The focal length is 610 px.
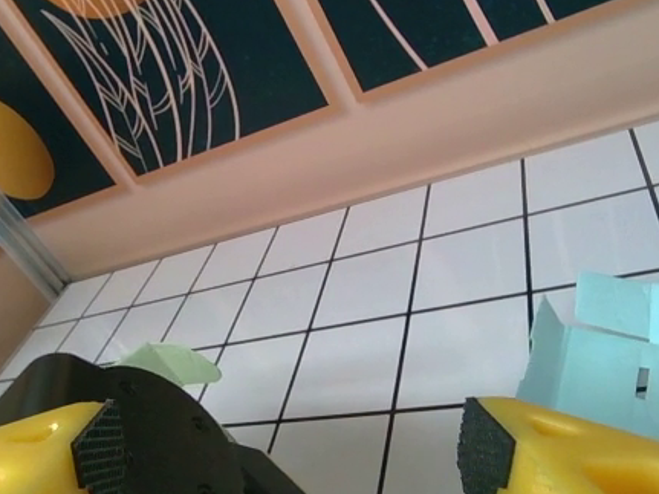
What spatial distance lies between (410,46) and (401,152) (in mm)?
126

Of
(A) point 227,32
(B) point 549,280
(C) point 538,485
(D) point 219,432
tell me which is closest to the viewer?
(C) point 538,485

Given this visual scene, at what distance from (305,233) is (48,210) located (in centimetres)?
45.3

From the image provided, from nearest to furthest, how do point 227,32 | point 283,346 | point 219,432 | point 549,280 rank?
point 219,432 < point 549,280 < point 283,346 < point 227,32

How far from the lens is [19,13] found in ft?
2.28

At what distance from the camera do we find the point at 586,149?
1.950 ft

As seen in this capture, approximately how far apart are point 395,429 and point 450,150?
35.1 centimetres

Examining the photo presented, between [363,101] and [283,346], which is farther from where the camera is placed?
[363,101]

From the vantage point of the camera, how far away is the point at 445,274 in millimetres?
546

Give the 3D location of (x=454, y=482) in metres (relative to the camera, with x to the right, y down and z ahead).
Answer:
(0.077, 0.145, 0.390)

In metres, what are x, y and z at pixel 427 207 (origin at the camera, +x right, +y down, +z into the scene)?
(0.101, -0.042, 0.642)

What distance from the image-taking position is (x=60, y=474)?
7.1 cm

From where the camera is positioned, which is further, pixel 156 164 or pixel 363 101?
pixel 156 164

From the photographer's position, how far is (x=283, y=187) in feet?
2.53

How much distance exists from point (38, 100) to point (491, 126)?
0.58 m

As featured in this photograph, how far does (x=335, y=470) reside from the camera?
17.18 inches

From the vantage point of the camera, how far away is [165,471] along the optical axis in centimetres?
16.7

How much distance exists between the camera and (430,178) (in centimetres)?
68.3

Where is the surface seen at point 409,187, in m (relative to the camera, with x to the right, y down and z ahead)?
(0.089, -0.068, 0.689)

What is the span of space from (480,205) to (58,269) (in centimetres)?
71.3

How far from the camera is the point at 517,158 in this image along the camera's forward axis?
636mm

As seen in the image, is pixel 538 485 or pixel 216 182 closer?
pixel 538 485

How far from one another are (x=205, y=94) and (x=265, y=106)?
0.08 metres
